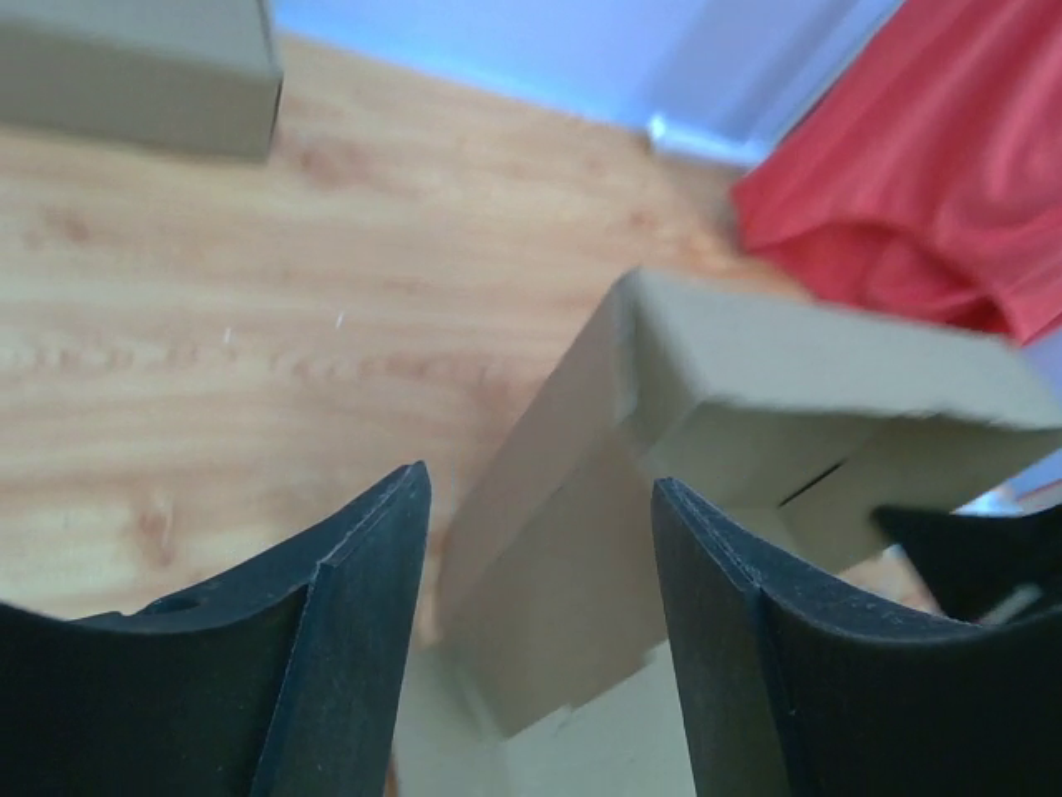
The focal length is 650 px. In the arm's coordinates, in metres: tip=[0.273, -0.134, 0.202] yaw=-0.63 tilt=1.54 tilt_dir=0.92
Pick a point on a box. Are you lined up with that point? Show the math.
Box: pixel (163, 73)
Where the gripper would land if lowered vertically: (342, 685)
Error right in the picture ~ -0.177 m
Error up in the picture ~ 0.288 m
Picture right, in the arm's axes = (cos(yaw), sin(yaw)) = (cos(-0.63), sin(-0.63)) = (0.808, -0.589)
Picture up, in the arm's axes = (-sin(yaw), cos(yaw)) = (0.589, 0.808)
Move = error right * picture right + error up * picture up = -0.177 * (0.808, -0.589) + 0.288 * (0.589, 0.808) = (0.027, 0.337) m
New position = tip + move = (0.273, -0.134) + (0.027, 0.337) = (0.300, 0.203) m
Length of the move = sqrt(0.027**2 + 0.337**2) = 0.338 m
Lined up (within 0.02 m)? 0.338 >= 0.02, so no
